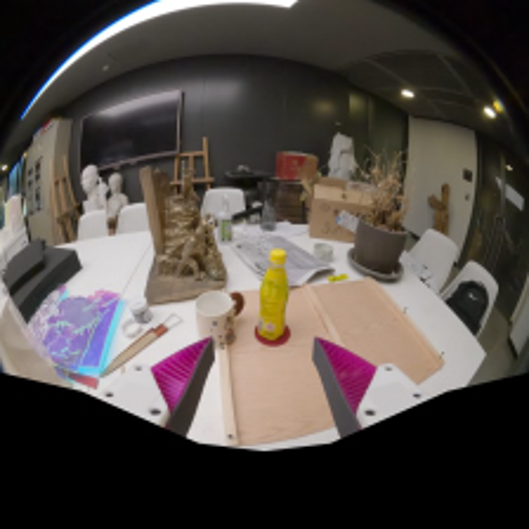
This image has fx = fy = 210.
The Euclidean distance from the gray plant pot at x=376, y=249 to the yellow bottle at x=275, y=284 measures 51.2 centimeters.
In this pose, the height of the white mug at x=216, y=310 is 11.2 centimeters.
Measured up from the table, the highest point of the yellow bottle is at 22.7 centimeters.
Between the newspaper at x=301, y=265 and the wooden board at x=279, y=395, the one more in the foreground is the wooden board.
